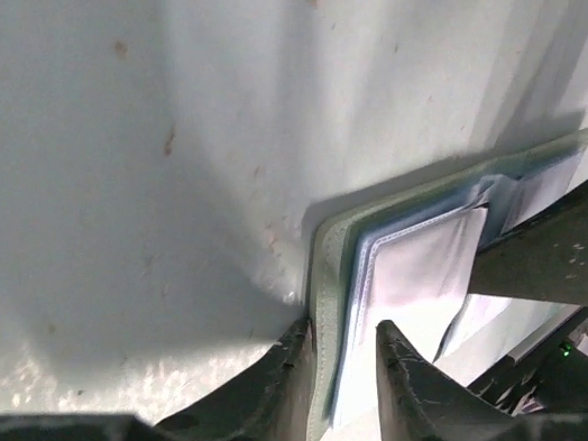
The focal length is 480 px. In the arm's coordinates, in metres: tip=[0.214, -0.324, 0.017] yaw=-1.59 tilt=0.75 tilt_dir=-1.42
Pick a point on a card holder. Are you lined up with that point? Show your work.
Card holder: pixel (333, 281)
Spot straight below the gripper: (330, 322)
Error right in the image ~ 0.003 m
Error up in the image ~ 0.015 m
Image right, in the arm's axes = (cos(yaw), sin(yaw)) = (cos(-1.59), sin(-1.59)) = (-0.019, -1.000)
Image up, in the arm's axes = (-sin(yaw), cos(yaw)) = (1.000, -0.019)
Move = error right * image right + error up * image up = 0.003 * (-0.019, -1.000) + 0.015 * (1.000, -0.019) = (0.015, -0.003) m
Target = tip + move = (0.214, -0.324) + (0.015, -0.003) = (0.229, -0.327) m
Distance to move = sqrt(0.015**2 + (-0.003)**2) = 0.015 m
Lined up (within 0.02 m)? 0.015 < 0.02, so yes
